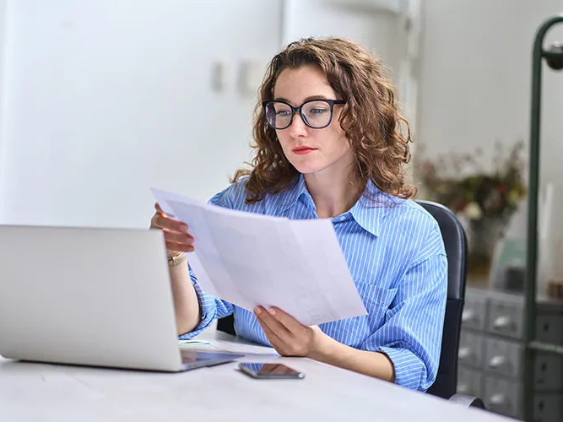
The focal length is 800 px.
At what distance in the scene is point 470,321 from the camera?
9.84 ft

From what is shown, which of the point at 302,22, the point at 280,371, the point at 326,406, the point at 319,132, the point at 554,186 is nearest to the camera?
the point at 326,406

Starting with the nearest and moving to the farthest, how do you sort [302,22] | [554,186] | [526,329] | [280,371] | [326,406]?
1. [326,406]
2. [280,371]
3. [526,329]
4. [554,186]
5. [302,22]

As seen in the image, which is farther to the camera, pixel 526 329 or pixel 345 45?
pixel 526 329

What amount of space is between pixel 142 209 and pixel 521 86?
1.66 metres

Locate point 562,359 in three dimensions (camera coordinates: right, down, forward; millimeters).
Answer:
(927, 489, 2640)

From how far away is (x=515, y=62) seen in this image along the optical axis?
3415 mm

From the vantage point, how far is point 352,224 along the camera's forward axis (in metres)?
1.46

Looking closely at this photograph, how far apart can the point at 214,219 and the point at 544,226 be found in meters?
2.16

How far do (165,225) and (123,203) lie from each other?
7.07 ft

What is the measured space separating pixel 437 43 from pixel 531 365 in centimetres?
200

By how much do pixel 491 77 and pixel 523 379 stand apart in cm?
163

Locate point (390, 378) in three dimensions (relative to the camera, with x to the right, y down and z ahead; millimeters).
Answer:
(171, 263, 1256)

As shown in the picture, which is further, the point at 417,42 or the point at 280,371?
the point at 417,42

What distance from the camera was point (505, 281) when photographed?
9.84ft

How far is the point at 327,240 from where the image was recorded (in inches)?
37.9

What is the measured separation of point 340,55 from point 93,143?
75.3 inches

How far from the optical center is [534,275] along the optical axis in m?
2.36

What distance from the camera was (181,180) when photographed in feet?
11.1

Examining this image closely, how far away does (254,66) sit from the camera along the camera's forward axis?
346 cm

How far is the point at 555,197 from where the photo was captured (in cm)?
292

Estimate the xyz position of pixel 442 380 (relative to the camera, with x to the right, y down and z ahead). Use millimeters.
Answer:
(286, 300, 1422)

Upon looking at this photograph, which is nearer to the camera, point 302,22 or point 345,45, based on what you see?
point 345,45
